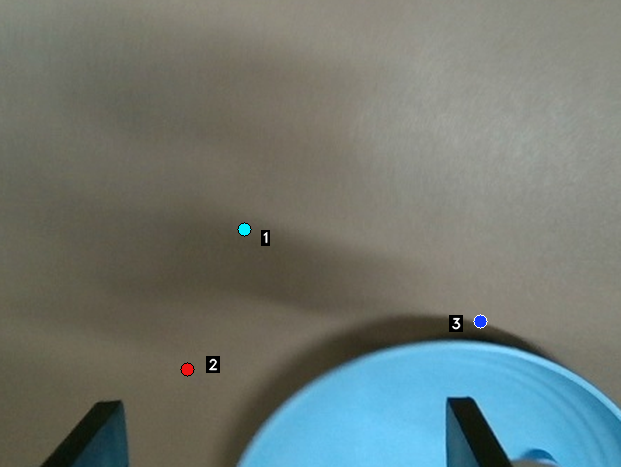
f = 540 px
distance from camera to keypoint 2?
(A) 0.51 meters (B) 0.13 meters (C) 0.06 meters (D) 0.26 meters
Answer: (D) 0.26 meters
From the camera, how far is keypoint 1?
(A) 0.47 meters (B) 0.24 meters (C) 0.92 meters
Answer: (B) 0.24 meters
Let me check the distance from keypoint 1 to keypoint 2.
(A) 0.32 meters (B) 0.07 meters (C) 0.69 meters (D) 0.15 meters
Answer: (B) 0.07 meters
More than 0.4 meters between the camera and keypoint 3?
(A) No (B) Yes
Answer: (A) No
